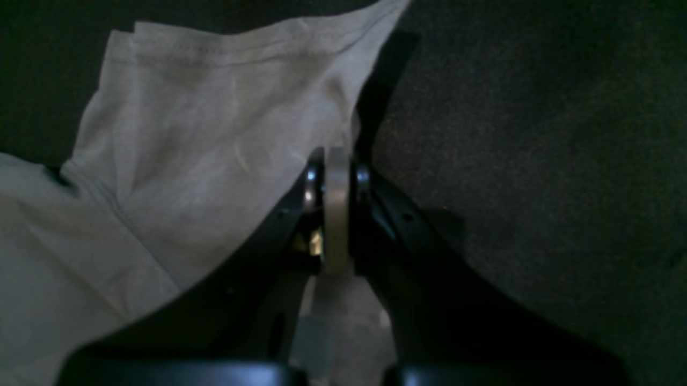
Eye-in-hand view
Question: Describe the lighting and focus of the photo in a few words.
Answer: Dim lighting, with the gripper blurred

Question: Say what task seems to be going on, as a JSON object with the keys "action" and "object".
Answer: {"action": "handling or folding", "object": "grey cloth"}

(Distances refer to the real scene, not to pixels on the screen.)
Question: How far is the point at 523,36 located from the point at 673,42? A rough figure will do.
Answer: 0.06 meters

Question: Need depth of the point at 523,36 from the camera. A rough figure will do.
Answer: 0.13 meters

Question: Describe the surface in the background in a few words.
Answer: A plain, dark, matte surface

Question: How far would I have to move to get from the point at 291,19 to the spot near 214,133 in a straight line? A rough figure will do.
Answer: 0.07 meters

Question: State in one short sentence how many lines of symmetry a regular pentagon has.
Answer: A regular pentagon has five lines of symmetry.

